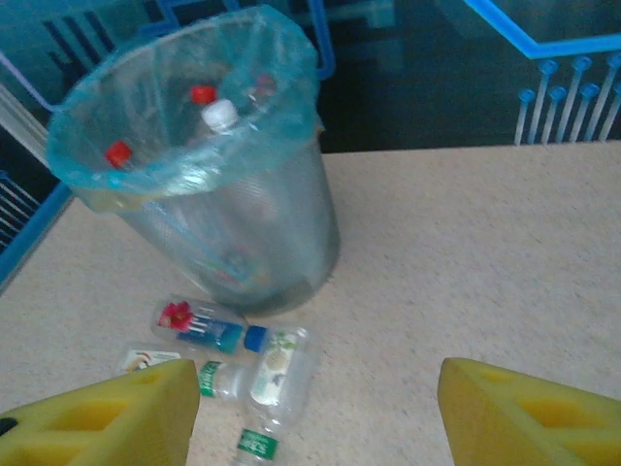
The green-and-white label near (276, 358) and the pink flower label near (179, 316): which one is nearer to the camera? the green-and-white label
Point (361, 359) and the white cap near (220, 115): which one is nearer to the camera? the white cap near (220, 115)
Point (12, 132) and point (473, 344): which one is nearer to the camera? point (473, 344)
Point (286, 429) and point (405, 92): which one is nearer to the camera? point (286, 429)
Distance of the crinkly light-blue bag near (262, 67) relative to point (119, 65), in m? ~0.169 m
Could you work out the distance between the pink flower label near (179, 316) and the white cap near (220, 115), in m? ~0.254 m
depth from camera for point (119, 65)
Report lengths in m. ~0.428 m
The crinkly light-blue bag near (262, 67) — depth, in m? ~0.400 m
